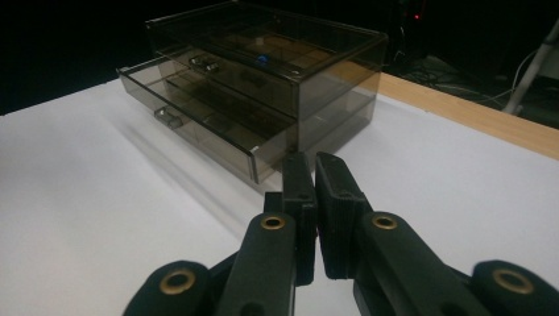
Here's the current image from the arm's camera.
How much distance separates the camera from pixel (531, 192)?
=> 25.9 centimeters
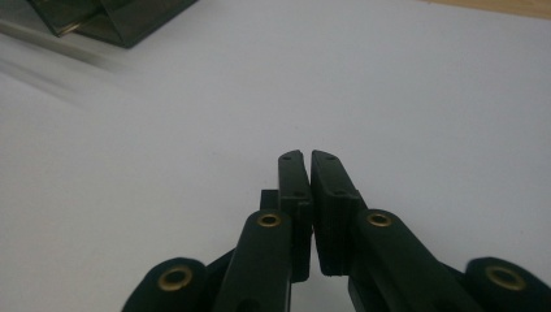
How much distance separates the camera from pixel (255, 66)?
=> 24.5 centimeters
